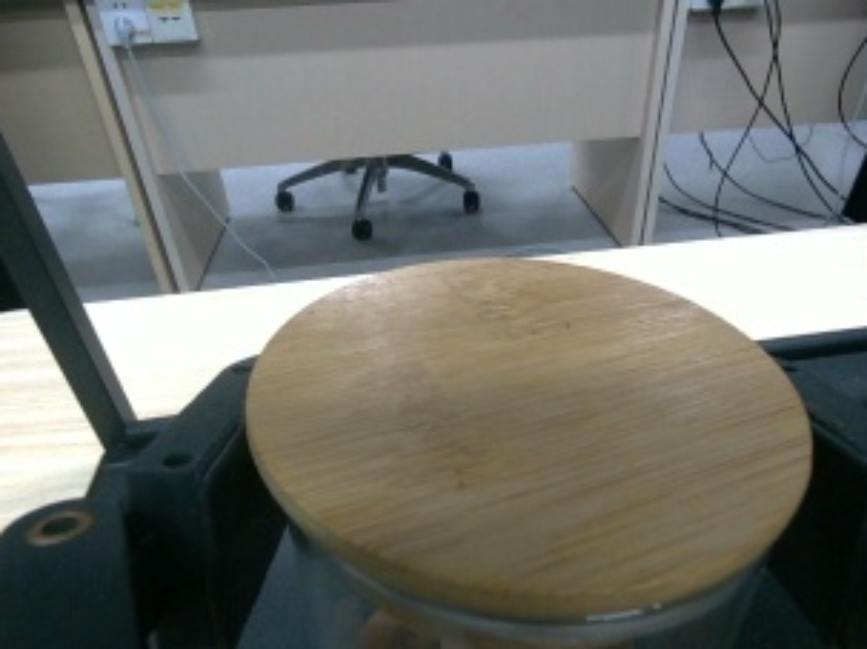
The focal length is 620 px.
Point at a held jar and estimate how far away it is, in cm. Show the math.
Pixel: (525, 430)
Opposite edges: (261, 473), (808, 473)
Apparent span = 808 - 261 = 547 px
Actual span ≈ 4.9 cm
Distance from the camera = focal length · actual span / apparent span = 620 · 4.9 / 547 = 5.6 cm
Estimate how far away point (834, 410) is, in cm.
7.7
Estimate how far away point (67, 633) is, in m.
0.049
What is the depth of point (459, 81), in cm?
138.4
